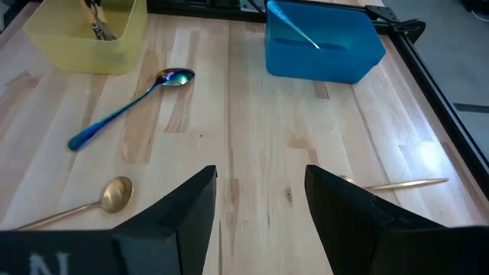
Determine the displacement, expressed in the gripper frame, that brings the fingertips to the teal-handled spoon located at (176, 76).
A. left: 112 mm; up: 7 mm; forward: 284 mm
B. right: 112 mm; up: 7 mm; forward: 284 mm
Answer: A
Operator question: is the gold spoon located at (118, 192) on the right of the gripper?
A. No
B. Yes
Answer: A
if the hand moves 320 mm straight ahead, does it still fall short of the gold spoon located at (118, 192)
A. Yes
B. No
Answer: B
